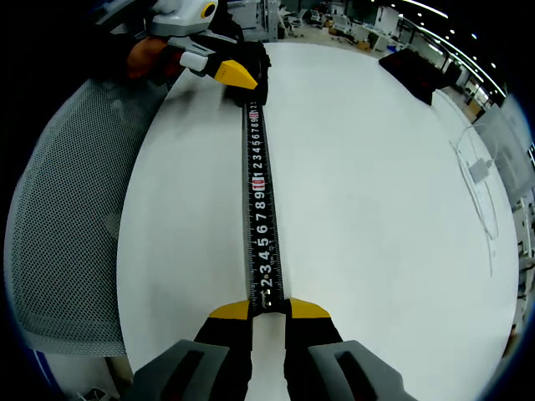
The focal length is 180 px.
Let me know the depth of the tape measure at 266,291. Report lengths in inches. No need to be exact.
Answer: The z-distance from the camera to the tape measure at 266,291 is 4 in.
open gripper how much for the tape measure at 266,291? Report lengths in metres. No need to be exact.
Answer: The tape measure at 266,291 measures 0.02 m across.
